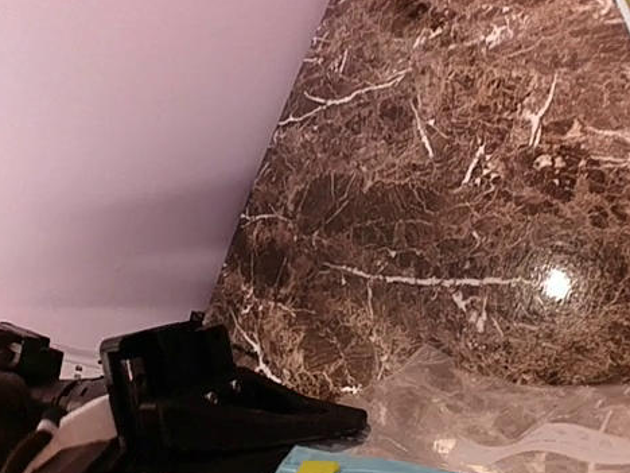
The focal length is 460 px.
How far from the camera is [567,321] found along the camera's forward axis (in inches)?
10.93

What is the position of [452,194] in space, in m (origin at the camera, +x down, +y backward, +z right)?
(-0.038, -0.399, 0.123)

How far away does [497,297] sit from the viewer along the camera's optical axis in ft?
1.086

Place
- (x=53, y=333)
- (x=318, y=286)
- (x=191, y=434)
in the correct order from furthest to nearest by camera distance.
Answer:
(x=53, y=333) → (x=318, y=286) → (x=191, y=434)

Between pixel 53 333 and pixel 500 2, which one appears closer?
pixel 500 2

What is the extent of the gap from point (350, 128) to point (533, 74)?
0.251m

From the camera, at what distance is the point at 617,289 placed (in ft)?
0.838

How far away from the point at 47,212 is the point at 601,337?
2.320ft

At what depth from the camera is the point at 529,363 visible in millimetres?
291

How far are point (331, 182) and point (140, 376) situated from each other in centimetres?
41.3

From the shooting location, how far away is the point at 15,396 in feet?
0.584

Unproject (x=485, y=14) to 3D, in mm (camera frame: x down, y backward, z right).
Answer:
(-236, -427, 177)

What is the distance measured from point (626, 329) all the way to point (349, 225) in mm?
316

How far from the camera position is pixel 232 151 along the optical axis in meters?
0.762

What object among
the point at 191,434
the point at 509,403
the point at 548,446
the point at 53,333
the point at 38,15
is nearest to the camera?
the point at 191,434

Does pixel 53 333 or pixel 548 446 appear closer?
pixel 548 446

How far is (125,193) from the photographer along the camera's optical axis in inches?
26.91

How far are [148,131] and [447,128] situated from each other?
471 millimetres

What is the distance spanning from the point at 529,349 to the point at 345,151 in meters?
0.340

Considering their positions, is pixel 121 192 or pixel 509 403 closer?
pixel 509 403

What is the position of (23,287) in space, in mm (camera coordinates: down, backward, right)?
(73, -622, -457)

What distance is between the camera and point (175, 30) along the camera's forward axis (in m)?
0.674

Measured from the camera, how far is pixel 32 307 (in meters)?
0.633
